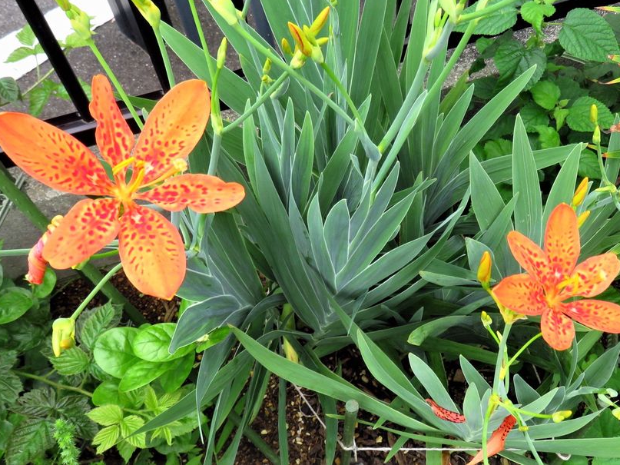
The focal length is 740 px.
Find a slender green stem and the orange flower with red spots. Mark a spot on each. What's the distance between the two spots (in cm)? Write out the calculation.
Slender green stem: at (293, 74), depth ≈ 16.4 cm
Orange flower with red spots: at (125, 183), depth ≈ 17.5 cm
Gap in the image plane ≈ 4.7 cm
Depth gap = 17.5 - 16.4 = 1.1 cm
Straight-line distance = √(gap in the image plane² + depth gap²) = √(4.7² + 1.1²) = 4.8 cm
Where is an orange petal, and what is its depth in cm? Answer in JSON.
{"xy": [49, 154], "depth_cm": 16.5}
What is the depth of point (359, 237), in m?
0.25
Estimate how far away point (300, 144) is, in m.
0.25
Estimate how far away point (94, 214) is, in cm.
16.6
